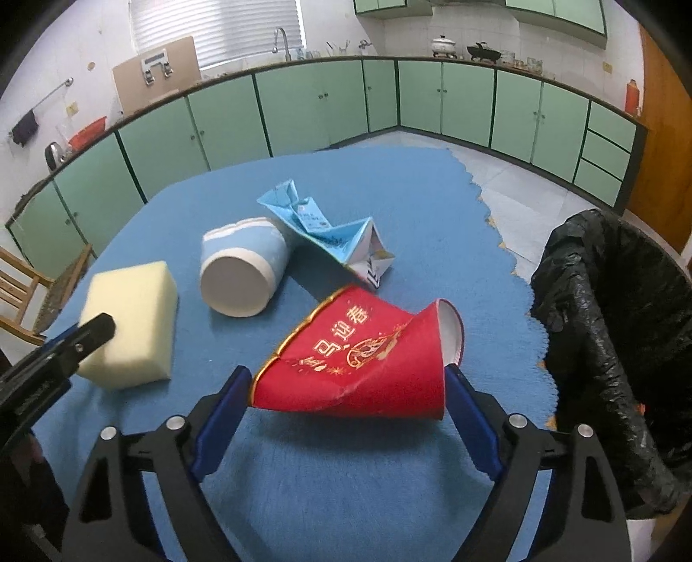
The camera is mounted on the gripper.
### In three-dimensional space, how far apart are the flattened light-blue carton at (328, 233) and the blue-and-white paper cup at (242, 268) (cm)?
6.0

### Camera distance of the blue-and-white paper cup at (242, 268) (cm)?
15.5

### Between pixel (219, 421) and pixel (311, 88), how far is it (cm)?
201.2

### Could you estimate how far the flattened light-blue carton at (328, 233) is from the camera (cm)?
17.1

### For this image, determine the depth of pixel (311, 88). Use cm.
142.9

